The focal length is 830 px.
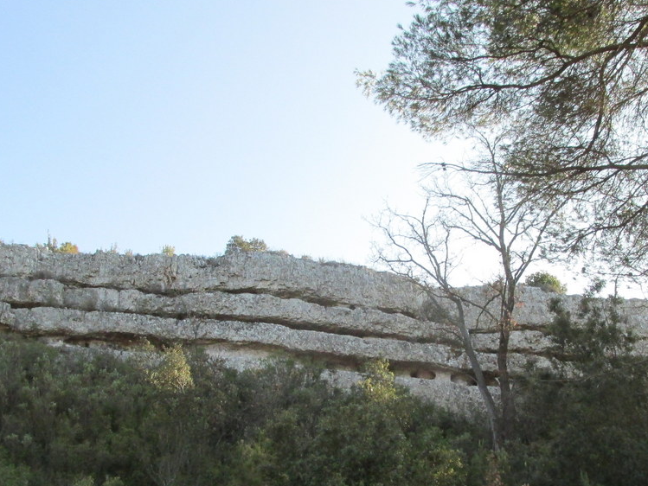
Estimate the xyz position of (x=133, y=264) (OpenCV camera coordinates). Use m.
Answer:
(-4.18, 0.47, 18.60)

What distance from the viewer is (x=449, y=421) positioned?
15.4 m

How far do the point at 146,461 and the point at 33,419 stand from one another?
2.19 meters

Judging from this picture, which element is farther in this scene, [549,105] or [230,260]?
[230,260]

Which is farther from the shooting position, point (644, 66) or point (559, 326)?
point (559, 326)

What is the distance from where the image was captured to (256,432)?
12.9 meters

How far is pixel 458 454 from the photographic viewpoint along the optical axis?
364 inches

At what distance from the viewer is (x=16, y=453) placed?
12.5m

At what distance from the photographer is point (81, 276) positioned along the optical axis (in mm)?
18293

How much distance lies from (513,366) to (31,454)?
31.7ft

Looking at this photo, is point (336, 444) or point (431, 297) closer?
point (336, 444)

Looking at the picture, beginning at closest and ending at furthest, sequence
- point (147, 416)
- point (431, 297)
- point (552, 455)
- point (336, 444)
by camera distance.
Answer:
point (336, 444)
point (552, 455)
point (147, 416)
point (431, 297)

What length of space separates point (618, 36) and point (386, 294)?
10.7 metres

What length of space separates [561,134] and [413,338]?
9.70 m

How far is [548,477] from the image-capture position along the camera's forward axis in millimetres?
11028

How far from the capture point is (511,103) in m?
9.62

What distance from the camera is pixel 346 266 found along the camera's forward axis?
19.3 metres

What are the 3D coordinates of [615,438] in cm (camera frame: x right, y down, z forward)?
(392, 264, 1097)

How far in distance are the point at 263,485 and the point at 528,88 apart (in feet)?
17.8

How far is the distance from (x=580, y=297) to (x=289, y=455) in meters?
12.3

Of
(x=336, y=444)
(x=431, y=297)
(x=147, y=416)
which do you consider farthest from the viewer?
(x=431, y=297)

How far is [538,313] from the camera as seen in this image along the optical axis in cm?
1935

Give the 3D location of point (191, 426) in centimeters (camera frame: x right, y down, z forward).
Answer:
(-206, 287, 1307)
